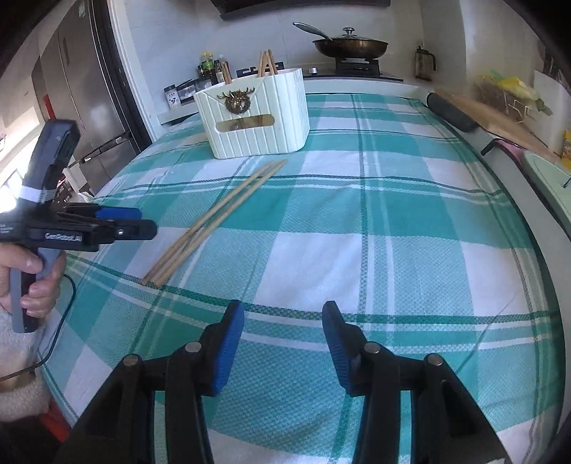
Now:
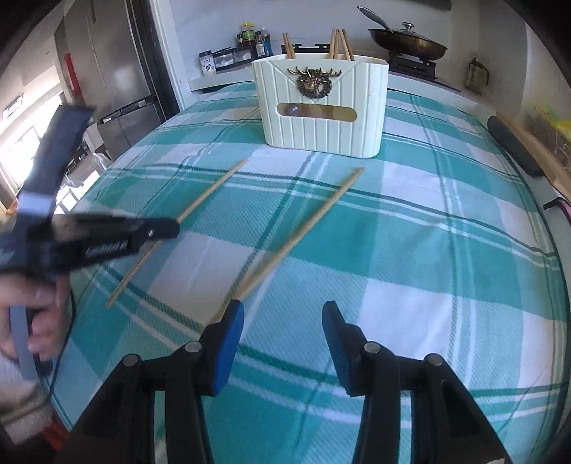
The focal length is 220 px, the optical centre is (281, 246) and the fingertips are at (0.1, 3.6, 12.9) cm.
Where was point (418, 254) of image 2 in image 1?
[328, 210]
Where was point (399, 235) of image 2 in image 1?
[310, 199]
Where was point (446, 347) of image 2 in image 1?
[358, 276]
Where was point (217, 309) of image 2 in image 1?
[170, 271]
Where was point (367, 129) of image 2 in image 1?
[285, 127]
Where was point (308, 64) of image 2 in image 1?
[230, 88]
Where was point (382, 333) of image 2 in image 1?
[289, 268]
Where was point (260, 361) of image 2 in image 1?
[194, 300]
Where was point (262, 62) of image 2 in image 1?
[199, 93]
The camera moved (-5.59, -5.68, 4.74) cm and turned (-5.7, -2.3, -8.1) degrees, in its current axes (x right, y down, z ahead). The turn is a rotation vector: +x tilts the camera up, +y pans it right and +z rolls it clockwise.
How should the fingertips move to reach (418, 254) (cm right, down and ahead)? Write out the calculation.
Match in image 1: (328, 210)
Lens distortion: too large to triangulate
Depth ≈ 15.9 cm
Right of the camera ≈ 11.5 cm
Down from the camera ≈ 0.7 cm
Offset = (right, down, depth) - fingertips = (11.5, 0.7, 15.9) - (0.1, 3.6, 12.9) = (11.4, -2.9, 3.0) cm
Between the fingers? no
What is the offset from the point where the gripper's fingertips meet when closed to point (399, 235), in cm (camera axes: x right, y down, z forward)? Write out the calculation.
Match in image 1: (310, 199)
Lens distortion: too large to triangulate
Depth ≈ 17.3 cm
Right of the camera ≈ 10.3 cm
Down from the camera ≈ -1.0 cm
Offset = (right, down, depth) - fingertips = (10.3, -1.0, 17.3) - (0.1, 3.6, 12.9) = (10.2, -4.6, 4.4) cm
Between the fingers? no
